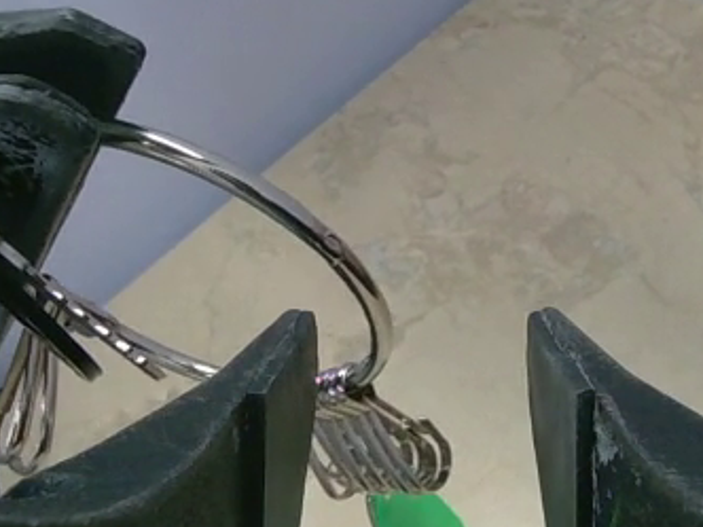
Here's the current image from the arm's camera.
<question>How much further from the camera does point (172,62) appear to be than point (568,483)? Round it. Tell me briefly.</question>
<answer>Approximately 69 cm.</answer>
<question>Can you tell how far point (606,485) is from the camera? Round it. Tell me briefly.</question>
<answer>Estimated at 8 cm.</answer>
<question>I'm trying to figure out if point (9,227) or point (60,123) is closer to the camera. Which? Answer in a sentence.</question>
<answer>Point (60,123) sits closer.</answer>
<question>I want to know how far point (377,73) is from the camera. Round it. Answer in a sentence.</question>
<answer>It's roughly 87 cm from the lens.</answer>
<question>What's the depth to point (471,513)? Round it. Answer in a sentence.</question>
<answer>That's 47 cm.</answer>
